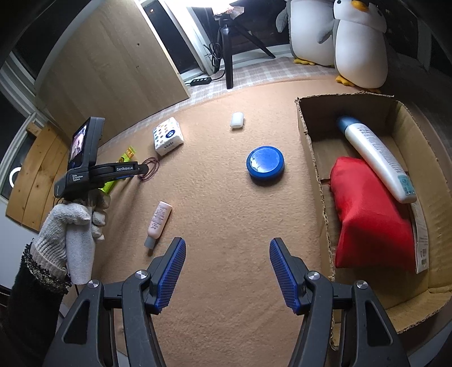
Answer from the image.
Suppose the blue cap @ column 265, row 161 and the white tube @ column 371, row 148 were aligned directly in front of the lens, one behind the other. Which would be hidden, the white tube or the blue cap @ column 265, row 161? -> The blue cap
To focus on the blue cap @ column 265, row 161 instead of the white tube, should a photographer set the lens farther or nearer? -> Farther
Pick the item nearer the photo's left edge: the red pouch or the blue cap @ column 265, row 161? -> The blue cap
Once the picture is given a quarter turn to the right, is the blue cap @ column 265, row 161 positioned lower or higher than the white tube? -> Higher
Which side of the frame should the arm head for if it wants to touch the white tube: right or left? -> Right
If the image were mistakenly rotated 180 degrees, which side of centre would the red pouch land on, left or right? -> Left
